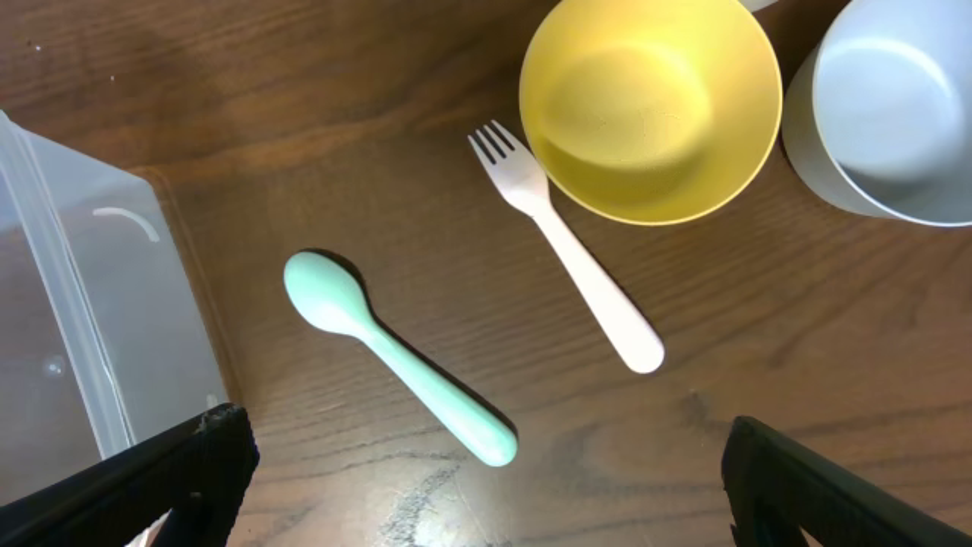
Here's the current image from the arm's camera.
Which side of the gripper, left or right, faces away from the yellow cup at pixel (653, 88) in the camera image? -> left
To approach the yellow cup at pixel (653, 88) from its side facing toward the gripper, should you come in from the right or left, in the camera's view? -> left
